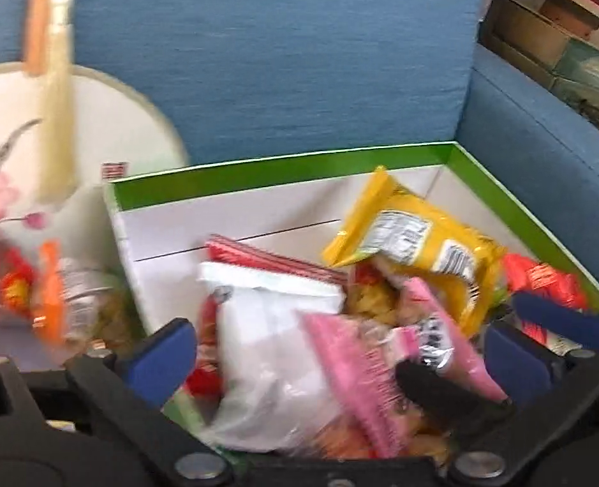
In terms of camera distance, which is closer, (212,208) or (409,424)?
(409,424)

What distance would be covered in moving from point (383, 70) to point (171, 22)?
0.522ft

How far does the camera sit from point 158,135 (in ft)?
0.828

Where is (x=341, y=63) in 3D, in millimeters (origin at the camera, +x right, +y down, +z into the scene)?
(27, -120, 302)

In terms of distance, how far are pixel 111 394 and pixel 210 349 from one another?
0.152 metres

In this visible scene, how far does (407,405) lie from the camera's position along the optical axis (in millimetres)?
192

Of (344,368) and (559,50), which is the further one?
(559,50)

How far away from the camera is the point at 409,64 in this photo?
1.088 ft

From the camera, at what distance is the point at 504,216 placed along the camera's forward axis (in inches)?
13.54

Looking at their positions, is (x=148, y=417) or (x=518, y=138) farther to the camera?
(x=518, y=138)

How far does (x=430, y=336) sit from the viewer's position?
0.689 ft

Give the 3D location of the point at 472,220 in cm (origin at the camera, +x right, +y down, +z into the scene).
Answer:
(14.2, -1.8, 37.2)

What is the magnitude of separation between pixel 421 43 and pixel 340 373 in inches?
10.02

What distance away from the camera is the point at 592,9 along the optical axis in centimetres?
42.1

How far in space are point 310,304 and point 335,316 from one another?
0.013 m

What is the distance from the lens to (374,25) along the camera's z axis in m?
0.301

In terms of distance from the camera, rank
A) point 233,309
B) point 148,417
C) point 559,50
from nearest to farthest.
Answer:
1. point 148,417
2. point 233,309
3. point 559,50

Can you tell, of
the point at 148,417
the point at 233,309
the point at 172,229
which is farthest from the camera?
the point at 172,229

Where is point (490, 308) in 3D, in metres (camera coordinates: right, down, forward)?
(0.107, 0.038, 0.253)

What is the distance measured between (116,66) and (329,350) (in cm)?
18.0

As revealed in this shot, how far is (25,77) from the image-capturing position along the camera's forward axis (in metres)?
0.191

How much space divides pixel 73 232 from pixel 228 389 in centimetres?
13.4

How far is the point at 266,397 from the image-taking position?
0.630ft
